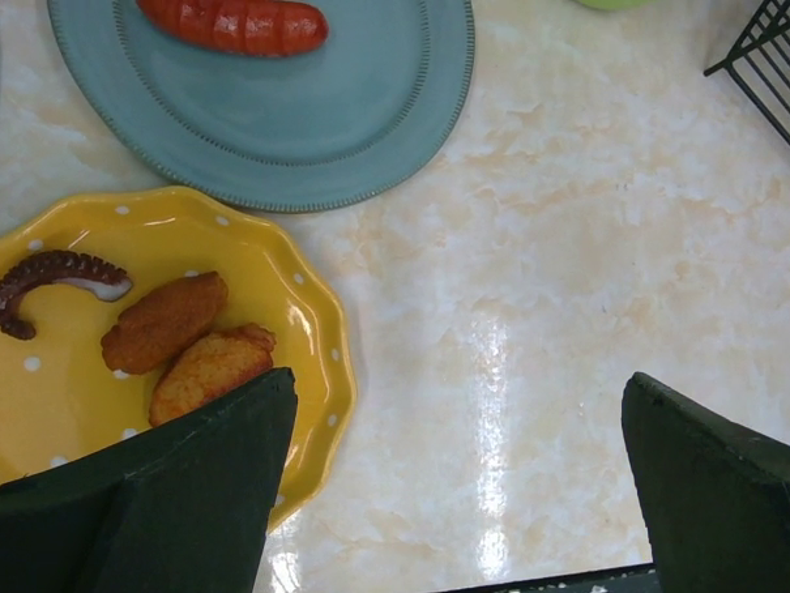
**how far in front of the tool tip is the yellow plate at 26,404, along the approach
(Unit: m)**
~0.06 m

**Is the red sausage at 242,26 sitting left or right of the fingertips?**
Left

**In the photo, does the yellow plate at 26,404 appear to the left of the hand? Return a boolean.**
True

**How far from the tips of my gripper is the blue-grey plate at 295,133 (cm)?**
~22 cm

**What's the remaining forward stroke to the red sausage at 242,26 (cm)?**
~22 cm

